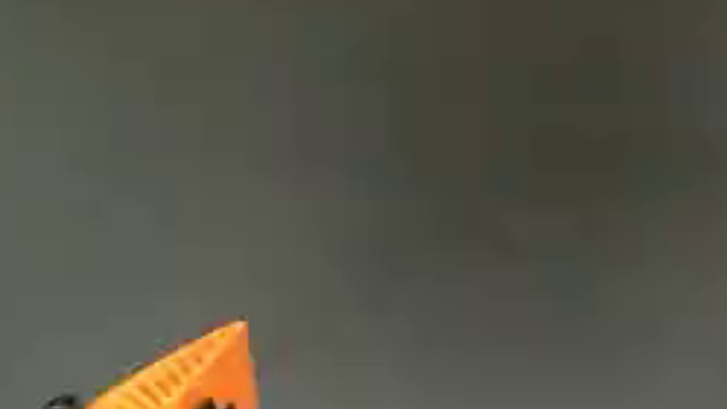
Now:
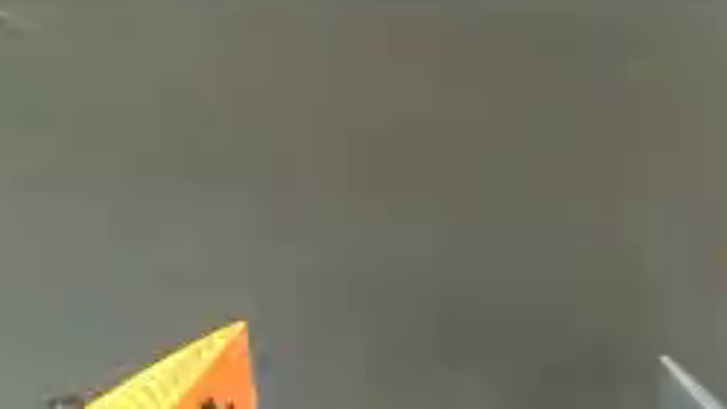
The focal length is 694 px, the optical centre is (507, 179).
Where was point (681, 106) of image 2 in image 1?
out of view
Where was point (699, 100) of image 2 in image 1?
out of view
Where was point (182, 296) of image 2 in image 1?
out of view
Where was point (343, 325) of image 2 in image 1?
out of view
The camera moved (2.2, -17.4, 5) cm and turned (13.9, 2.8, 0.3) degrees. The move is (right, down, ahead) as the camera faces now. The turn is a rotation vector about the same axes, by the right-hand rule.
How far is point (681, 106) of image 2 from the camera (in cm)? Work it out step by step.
In image 1: out of view, so can't triangulate
Estimated depth ≈ 21.4 cm
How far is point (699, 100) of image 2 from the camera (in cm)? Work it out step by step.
In image 1: out of view, so can't triangulate
Estimated depth ≈ 21.3 cm
